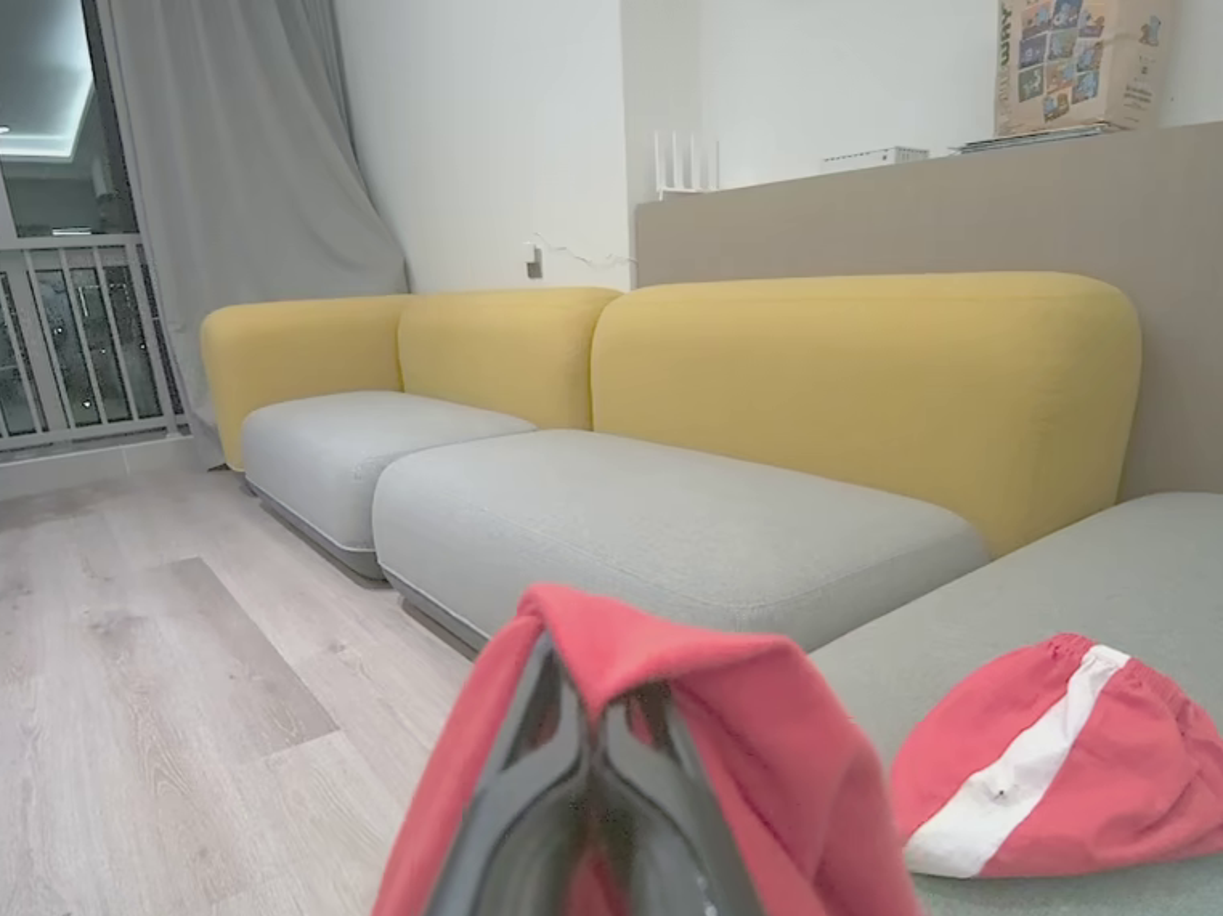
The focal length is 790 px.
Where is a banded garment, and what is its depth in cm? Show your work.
Location: (1063, 788)
Edge pixels: (1062, 634), (1098, 872)
Size in the image = √((1098 − 1062)² + (872 − 634)²) = 241 px
Actual size ≈ 15.0 cm
Depth = focal length × actual size / size in the image = 790 × 15.0 / 241 = 49.2 cm
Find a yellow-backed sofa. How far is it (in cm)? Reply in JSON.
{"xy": [859, 387], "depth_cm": 136.3}
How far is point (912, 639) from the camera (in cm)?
74.4
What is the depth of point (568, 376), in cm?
203.8
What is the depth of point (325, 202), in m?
3.29
